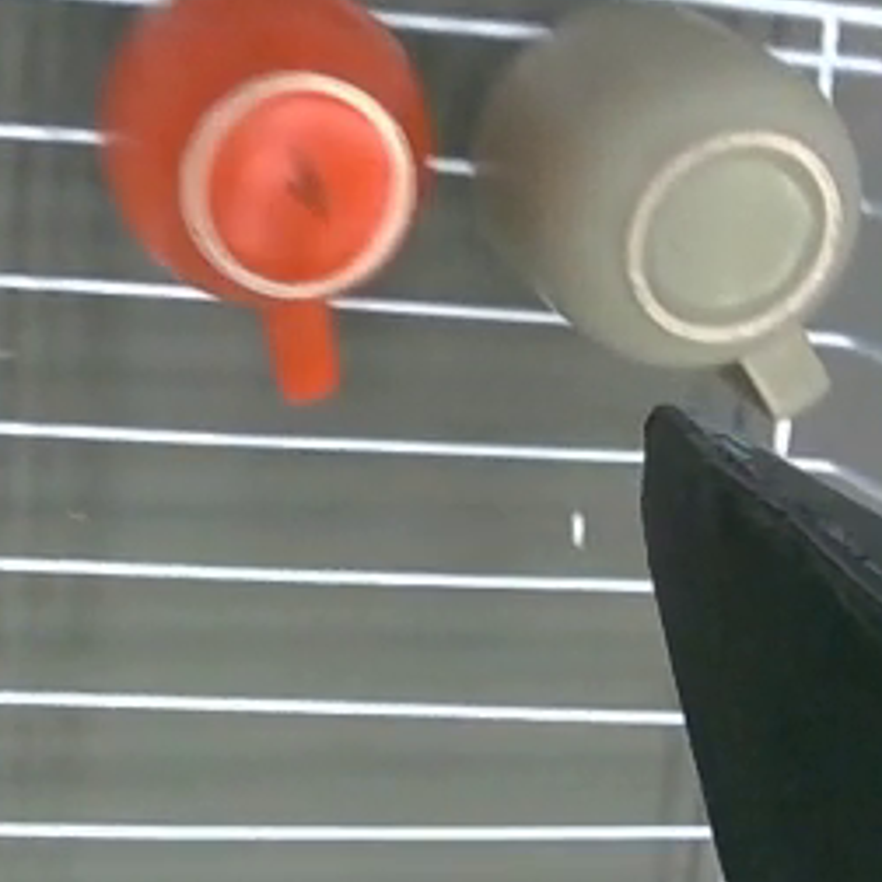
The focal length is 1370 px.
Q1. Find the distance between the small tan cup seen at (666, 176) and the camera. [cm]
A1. The depth is 23.5 cm.

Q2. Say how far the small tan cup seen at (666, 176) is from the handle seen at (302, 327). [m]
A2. I'd say 0.069 m.

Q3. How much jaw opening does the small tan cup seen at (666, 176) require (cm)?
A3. Just about 7.2 cm.

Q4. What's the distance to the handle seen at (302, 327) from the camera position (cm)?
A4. It's about 25.0 cm away.

